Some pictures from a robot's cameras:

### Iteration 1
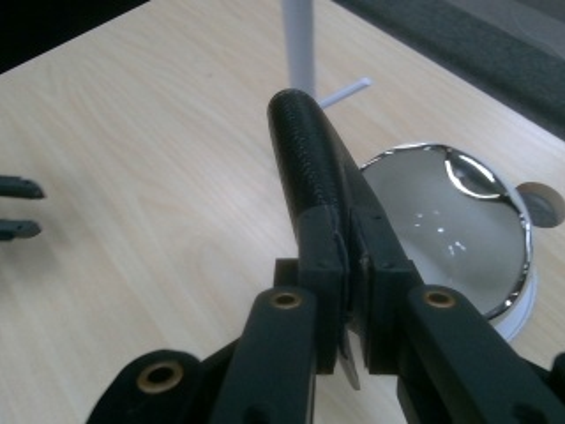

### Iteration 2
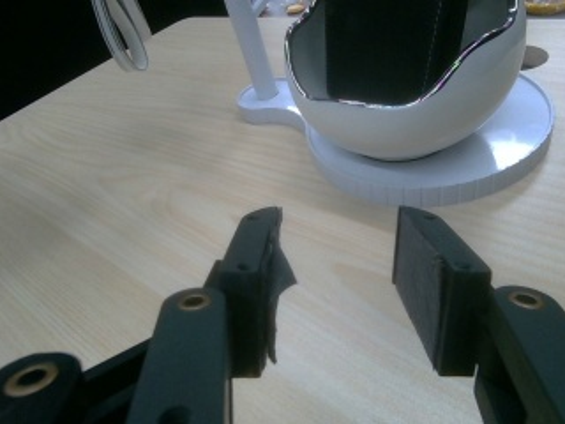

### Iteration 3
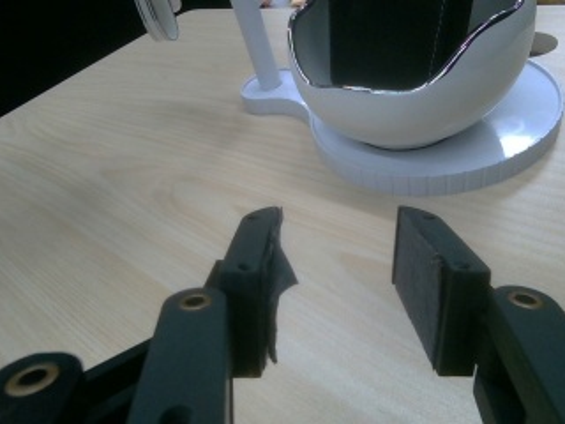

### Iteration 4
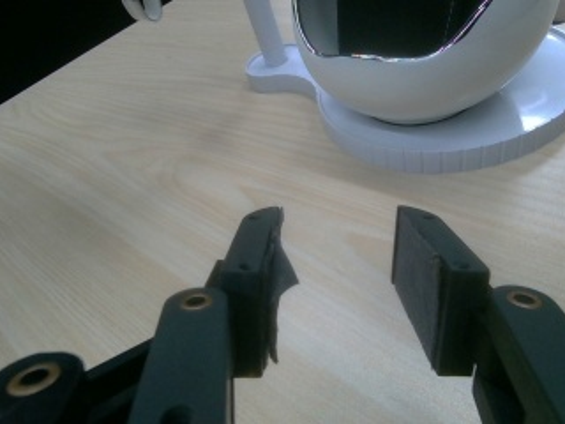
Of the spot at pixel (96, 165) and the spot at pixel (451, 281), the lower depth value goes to the spot at pixel (451, 281).
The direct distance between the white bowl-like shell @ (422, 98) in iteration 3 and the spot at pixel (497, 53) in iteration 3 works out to 3.9 cm.
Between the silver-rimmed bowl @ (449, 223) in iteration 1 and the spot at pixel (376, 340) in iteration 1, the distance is 17.3 cm.
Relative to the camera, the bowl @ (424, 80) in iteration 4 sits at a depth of 17.8 cm.
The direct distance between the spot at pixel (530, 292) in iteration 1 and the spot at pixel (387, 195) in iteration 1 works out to 15.5 cm.
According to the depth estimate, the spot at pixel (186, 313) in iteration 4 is 6.7 cm from the camera.
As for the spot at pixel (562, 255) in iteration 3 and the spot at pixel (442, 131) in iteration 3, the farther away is the spot at pixel (442, 131) in iteration 3.
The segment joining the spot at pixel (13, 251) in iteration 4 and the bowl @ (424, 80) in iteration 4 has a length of 28.8 cm.
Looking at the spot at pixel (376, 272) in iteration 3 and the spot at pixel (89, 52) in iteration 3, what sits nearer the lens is the spot at pixel (376, 272) in iteration 3.
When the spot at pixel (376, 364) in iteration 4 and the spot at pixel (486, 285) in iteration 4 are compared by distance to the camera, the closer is the spot at pixel (486, 285) in iteration 4.
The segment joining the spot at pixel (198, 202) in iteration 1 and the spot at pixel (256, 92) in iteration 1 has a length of 14.9 cm.
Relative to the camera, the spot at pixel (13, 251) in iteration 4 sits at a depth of 27.6 cm.
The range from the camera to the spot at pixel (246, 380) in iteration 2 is 18.3 cm.
